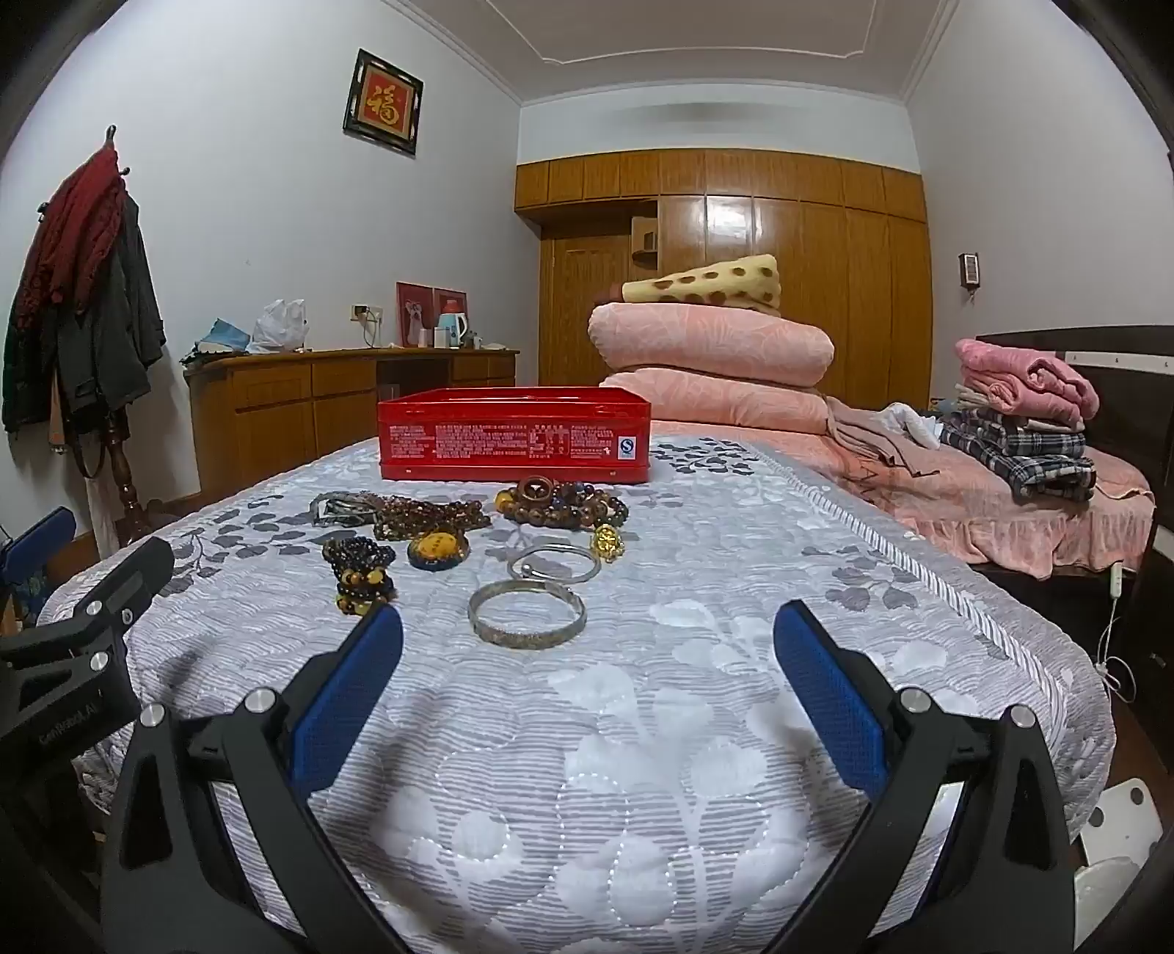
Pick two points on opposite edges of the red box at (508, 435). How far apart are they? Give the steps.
Real size ~ 23.8 cm
Edge pixels: (378, 435), (649, 435)
Apparent size = 649 - 378 = 271 px
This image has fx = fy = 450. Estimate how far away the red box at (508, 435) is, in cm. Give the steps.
Distance = focal length * real size / apparent size = 450 * 23.8 / 271 = 39.5 cm
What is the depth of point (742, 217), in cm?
294.3
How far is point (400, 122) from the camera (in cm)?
202.6
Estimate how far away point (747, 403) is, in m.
1.06
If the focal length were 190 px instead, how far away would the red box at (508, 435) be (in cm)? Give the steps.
Distance = focal length * real size / apparent size = 190 * 23.8 / 271 = 16.7 cm
